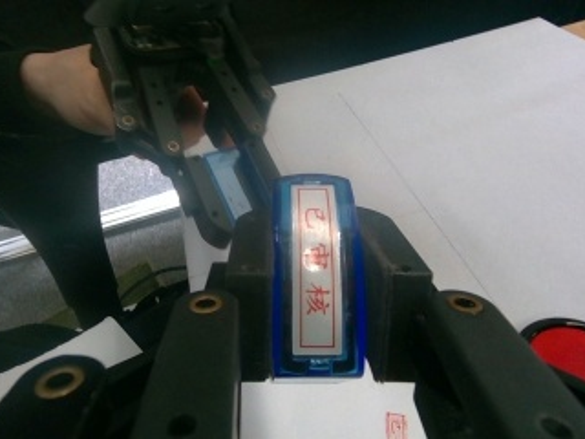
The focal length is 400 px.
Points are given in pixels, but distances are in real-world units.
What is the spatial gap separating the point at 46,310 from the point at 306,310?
1326 mm

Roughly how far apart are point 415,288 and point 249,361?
0.035 m

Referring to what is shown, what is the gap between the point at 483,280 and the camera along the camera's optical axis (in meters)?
0.282

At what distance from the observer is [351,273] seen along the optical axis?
0.086 m

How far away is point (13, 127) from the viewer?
10.21 inches

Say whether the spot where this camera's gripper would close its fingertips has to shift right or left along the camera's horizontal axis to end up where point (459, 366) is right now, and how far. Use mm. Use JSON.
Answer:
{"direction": "right", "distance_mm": 20}

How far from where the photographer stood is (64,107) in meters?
0.234

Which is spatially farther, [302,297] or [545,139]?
[545,139]

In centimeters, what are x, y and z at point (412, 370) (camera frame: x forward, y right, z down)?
(7.9, 2.3, 3.0)

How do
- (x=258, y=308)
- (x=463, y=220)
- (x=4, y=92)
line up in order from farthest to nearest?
(x=463, y=220), (x=4, y=92), (x=258, y=308)

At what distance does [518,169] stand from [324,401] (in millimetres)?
258

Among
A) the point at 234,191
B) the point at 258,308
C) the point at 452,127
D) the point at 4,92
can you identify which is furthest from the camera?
the point at 452,127

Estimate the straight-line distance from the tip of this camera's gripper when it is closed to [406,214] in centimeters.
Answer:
23.5

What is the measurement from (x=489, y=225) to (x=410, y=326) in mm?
270

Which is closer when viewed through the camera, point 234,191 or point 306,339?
point 306,339

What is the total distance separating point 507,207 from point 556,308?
0.296ft

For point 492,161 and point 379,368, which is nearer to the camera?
point 379,368

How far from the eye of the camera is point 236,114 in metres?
0.195

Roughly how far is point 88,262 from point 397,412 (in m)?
0.366

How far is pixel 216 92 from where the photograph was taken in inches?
7.96

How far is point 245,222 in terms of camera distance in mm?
99

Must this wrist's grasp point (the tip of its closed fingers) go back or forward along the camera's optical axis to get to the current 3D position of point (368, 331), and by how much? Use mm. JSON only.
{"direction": "back", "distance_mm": 28}

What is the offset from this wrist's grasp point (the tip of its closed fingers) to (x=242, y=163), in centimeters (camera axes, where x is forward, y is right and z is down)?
(7.8, -2.8, -3.3)

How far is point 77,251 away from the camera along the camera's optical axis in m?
0.423

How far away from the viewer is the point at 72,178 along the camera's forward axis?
0.358 m

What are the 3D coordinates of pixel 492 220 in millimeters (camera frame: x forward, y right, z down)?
(316, 156, 1)

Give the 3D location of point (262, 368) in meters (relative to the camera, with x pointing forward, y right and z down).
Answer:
(0.078, -0.006, 0.029)
